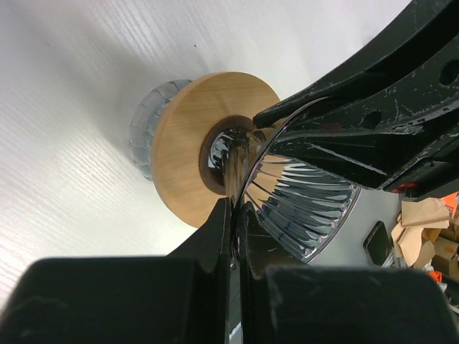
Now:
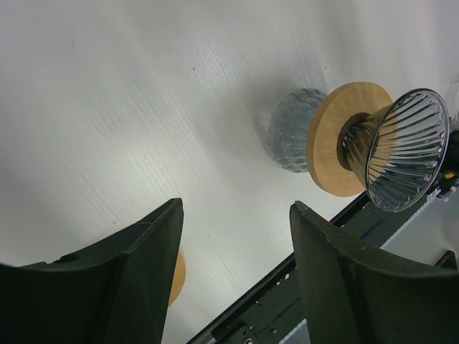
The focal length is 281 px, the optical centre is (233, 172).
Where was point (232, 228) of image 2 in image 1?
hidden
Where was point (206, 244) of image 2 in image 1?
hidden
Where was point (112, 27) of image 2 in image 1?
out of view
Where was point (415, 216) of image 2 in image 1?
hidden
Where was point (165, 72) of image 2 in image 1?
out of view
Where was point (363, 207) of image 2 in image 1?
hidden
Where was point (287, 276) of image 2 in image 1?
hidden
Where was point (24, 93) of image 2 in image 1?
out of view
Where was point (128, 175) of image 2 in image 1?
out of view
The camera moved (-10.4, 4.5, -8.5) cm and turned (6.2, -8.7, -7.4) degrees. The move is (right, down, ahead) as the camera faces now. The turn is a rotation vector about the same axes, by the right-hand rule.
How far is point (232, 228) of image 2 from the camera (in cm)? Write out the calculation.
Same point in image 1: hidden, so can't triangulate
Depth ~ 37.8 cm
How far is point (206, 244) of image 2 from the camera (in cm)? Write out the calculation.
Same point in image 1: hidden, so can't triangulate
Depth ~ 36.6 cm
